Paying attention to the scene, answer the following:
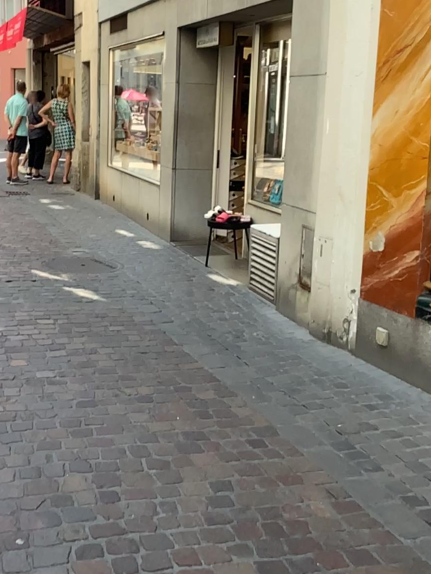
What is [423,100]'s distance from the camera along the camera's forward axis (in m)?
4.09

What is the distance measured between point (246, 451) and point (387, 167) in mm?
1808

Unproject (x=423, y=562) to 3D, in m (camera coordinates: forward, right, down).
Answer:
(2.64, 0.67, 0.88)

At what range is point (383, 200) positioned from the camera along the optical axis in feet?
14.2

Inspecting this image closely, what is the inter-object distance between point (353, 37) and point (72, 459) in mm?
2840

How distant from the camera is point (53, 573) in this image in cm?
240

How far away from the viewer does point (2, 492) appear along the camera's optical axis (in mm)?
2864

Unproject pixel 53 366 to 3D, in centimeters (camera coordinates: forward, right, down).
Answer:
(423, -86, 43)

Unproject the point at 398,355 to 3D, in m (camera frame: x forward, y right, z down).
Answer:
(4.38, 0.99, 0.37)

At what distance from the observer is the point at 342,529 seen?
2.79 metres

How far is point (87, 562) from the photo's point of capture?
8.10 ft

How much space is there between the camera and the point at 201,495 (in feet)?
9.68

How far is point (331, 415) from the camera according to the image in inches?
151

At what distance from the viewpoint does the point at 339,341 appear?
16.3ft
